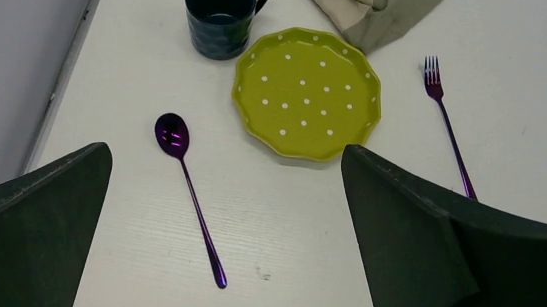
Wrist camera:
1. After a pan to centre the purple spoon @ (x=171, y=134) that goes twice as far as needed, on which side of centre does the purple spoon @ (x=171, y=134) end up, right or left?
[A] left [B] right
[B] right
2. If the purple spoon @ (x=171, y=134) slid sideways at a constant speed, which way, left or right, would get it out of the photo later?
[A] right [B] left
[A] right
